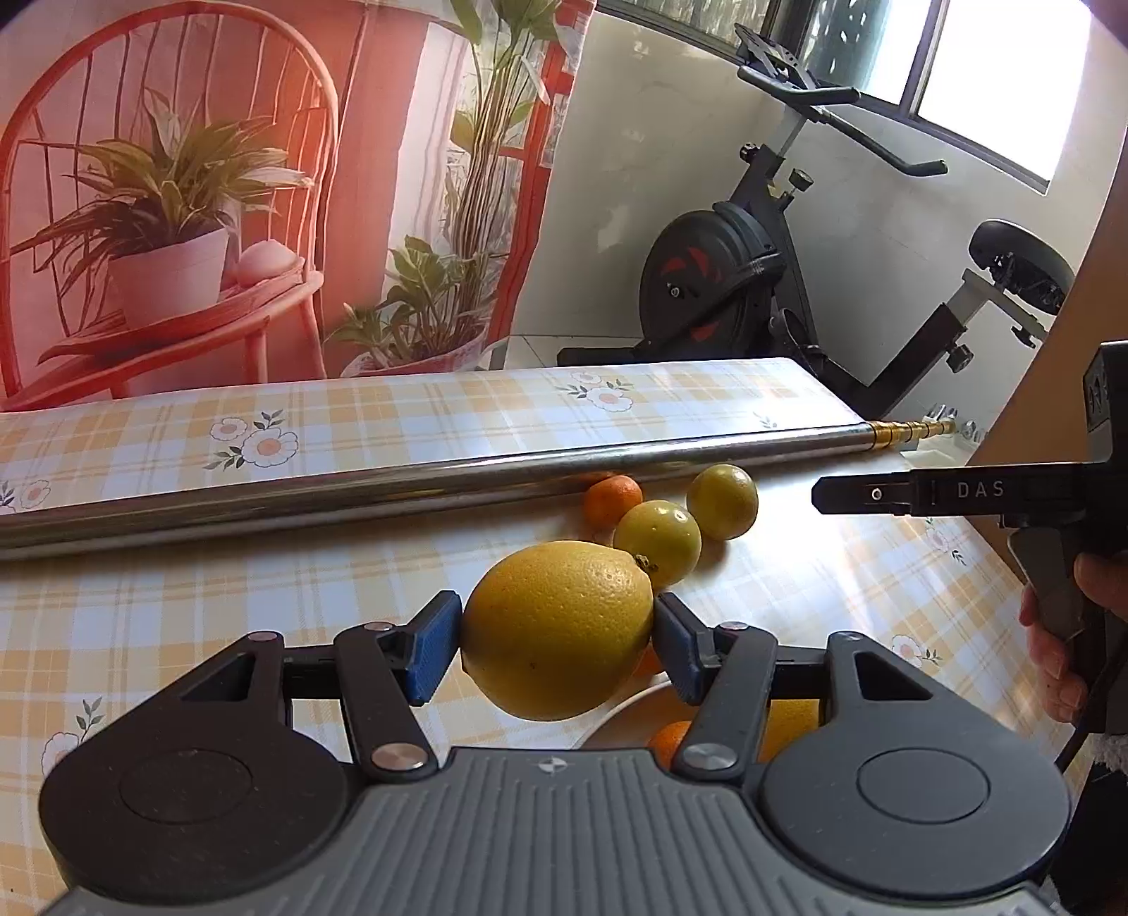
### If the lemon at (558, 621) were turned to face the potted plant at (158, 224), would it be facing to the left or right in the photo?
Left

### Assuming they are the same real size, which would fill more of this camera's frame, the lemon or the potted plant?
The lemon

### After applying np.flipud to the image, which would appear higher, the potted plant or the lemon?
The lemon

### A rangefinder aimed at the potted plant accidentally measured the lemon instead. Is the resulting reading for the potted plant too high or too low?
Too low

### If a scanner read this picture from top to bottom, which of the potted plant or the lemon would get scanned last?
The lemon

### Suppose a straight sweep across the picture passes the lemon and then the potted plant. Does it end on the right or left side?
Left

